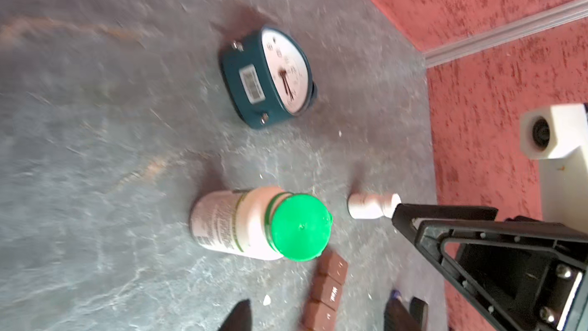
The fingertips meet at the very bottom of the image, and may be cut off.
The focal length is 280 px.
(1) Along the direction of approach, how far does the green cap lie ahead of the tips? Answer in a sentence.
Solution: Along where the gripper points, the separation between its tips and the green cap is 3.3 inches.
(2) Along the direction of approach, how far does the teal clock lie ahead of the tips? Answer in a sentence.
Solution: Along where the gripper points, the separation between its tips and the teal clock is 7.9 inches.
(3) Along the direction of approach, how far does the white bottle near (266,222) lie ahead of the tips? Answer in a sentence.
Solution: Along where the gripper points, the separation between its tips and the white bottle near (266,222) is 3.4 inches.
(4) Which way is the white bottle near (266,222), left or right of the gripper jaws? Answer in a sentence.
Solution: To bring the tool in line with the white bottle near (266,222), nudge it left.
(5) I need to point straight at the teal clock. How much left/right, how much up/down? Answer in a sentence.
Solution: You point straight at the teal clock after moving 1.8 inches left and 1.7 inches up.
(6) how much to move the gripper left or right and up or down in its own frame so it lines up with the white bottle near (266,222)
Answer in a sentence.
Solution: In the gripper's frame, pointing the fingers straight at the white bottle near (266,222) calls for a shift of 1.3 inches left and 1.3 inches down.
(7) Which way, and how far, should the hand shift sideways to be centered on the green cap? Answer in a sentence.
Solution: Measured sideways from the fingers, the position of the green cap is 0.3 inches left.
